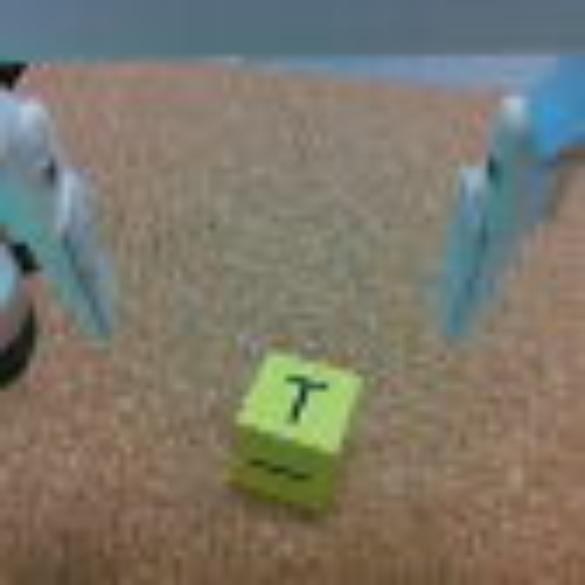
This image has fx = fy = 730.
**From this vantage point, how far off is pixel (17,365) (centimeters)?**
approx. 28.0 cm

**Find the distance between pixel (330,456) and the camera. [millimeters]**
approx. 227 mm

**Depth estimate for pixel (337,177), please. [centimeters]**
approx. 41.0 cm

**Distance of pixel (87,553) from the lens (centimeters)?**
approx. 23.1 cm

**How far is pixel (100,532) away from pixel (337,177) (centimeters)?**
approx. 24.0 cm

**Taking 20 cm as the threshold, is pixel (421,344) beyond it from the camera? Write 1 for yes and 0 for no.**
1

